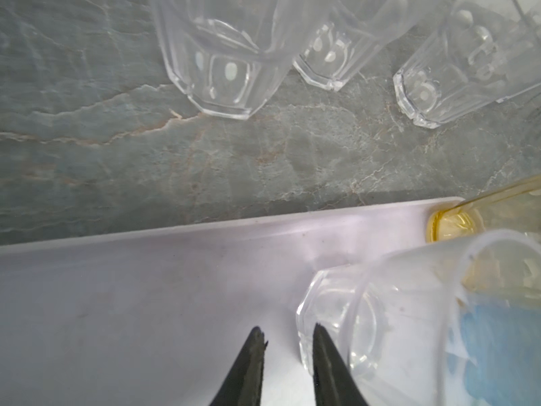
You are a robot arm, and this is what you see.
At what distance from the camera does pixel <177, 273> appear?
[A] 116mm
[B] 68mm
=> [A]
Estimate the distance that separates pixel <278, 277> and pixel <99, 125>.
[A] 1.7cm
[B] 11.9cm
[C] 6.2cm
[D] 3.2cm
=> [B]
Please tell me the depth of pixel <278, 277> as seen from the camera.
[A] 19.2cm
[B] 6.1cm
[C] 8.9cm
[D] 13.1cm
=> [D]
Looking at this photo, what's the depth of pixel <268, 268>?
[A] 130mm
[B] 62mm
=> [A]
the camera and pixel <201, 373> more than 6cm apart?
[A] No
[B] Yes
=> [B]
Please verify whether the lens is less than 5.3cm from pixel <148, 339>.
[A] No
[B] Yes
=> [A]
